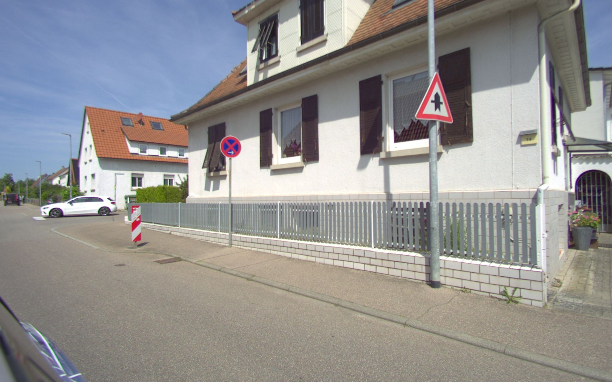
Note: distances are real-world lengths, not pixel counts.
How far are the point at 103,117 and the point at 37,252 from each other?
2656 centimetres

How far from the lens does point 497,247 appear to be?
530 cm

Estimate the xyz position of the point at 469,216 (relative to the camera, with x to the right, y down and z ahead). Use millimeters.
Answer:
(2567, 403, 4859)

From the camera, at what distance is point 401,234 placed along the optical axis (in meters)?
6.71

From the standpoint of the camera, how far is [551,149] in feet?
16.4

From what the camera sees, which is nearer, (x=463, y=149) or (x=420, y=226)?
(x=420, y=226)

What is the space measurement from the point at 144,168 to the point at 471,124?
2969cm

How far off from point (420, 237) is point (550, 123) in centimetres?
276

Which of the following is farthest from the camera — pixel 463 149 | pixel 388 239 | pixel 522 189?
pixel 388 239

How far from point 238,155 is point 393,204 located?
4450 millimetres

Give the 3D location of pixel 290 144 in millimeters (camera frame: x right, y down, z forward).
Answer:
(-309, -1290, 9182)

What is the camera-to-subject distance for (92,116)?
30.0m

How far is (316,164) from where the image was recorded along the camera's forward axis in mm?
8168

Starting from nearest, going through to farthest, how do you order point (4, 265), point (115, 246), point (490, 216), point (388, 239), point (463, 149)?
point (490, 216)
point (463, 149)
point (388, 239)
point (4, 265)
point (115, 246)

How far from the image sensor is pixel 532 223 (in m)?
4.26

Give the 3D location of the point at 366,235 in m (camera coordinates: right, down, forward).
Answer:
(1.23, 0.84, 5.98)

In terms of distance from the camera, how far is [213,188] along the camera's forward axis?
11.5 m

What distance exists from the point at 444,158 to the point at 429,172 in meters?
0.38

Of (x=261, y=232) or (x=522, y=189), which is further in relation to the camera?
(x=261, y=232)

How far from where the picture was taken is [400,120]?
6.89 meters

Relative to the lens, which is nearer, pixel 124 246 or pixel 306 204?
pixel 306 204

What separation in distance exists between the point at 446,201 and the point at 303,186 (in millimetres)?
3681

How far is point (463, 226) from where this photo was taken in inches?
208
